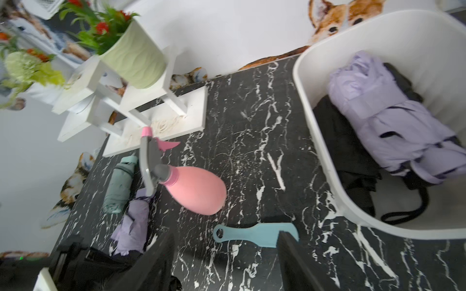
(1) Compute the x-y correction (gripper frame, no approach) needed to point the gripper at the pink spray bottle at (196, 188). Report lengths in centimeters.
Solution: Left by 5.4 cm, then down by 10.1 cm
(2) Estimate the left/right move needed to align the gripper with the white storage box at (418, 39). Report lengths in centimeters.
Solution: Right by 24.7 cm
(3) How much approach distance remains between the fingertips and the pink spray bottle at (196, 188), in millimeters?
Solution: 165 mm
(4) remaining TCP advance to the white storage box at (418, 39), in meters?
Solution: 0.187 m
